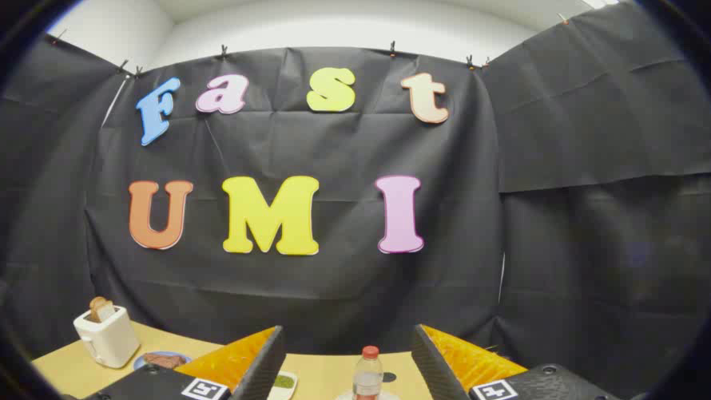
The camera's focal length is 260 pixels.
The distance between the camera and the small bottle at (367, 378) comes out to thirty-six centimetres.
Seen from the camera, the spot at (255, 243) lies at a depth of eighty-two centimetres.
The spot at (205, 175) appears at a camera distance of eighty-three centimetres.
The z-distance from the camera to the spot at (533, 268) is seventy-three centimetres.
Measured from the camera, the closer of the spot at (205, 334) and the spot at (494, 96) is the spot at (205, 334).
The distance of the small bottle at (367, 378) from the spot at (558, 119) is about one hundred three centimetres.
